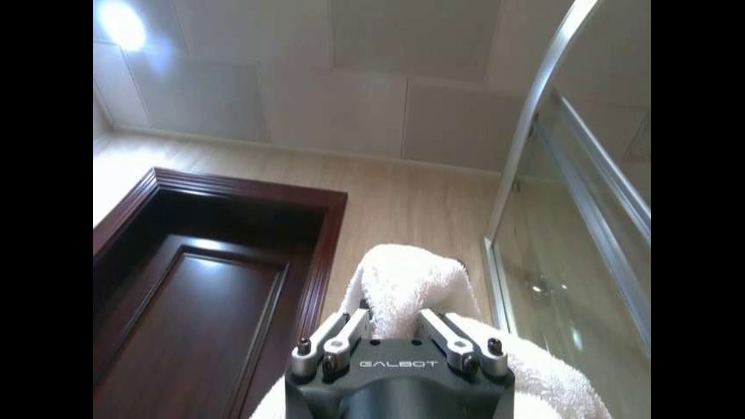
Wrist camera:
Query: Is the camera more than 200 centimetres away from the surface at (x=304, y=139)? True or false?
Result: False
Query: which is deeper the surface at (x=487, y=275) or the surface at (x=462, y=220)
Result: The surface at (x=462, y=220)
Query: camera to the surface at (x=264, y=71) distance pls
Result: 119.2 centimetres
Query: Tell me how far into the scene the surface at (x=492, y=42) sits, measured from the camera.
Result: 101.6 centimetres
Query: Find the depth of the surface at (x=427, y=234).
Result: 105.5 centimetres
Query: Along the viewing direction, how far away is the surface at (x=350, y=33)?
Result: 107.6 centimetres
